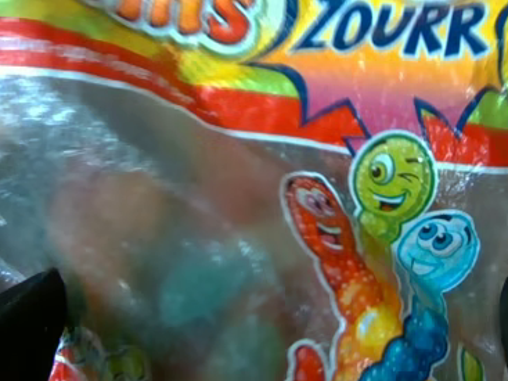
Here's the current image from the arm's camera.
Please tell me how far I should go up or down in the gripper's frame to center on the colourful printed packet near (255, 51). up 1.7 in
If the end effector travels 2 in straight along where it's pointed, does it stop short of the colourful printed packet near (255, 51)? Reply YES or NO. NO
